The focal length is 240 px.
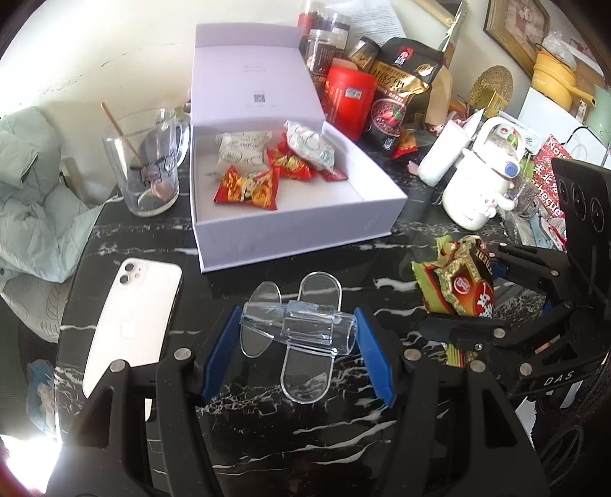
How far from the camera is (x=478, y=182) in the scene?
0.852ft

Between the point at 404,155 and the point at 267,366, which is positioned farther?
the point at 404,155

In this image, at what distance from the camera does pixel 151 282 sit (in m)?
0.178

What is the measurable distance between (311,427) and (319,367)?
0.050 m

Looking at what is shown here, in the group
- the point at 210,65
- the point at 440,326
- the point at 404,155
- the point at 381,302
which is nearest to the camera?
the point at 440,326

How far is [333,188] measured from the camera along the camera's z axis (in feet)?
1.045

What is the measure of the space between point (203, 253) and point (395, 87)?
46.6 cm

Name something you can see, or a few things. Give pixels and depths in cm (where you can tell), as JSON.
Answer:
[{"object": "white phone", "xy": [134, 325], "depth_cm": 15.0}, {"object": "black marble table", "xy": [267, 421], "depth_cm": 13.2}, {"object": "white cartoon flask", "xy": [481, 179], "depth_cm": 25.5}, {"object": "red canister", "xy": [349, 99], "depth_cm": 37.4}, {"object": "open lilac box", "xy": [298, 225], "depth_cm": 20.6}, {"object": "glass mug", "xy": [149, 164]}]

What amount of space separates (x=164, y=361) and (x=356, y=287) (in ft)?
0.616

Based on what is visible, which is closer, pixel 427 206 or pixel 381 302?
pixel 381 302

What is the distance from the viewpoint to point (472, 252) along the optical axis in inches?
4.02

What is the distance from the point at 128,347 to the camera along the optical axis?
137 mm

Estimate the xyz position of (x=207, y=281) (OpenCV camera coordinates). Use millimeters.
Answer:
(-82, 33, 200)

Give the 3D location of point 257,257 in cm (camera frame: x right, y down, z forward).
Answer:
(-3.9, 1.2, 21.9)

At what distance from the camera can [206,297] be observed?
190 millimetres

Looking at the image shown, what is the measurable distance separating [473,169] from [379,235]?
0.192 meters

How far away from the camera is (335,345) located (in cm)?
11.6

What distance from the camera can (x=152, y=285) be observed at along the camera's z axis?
17.7 cm
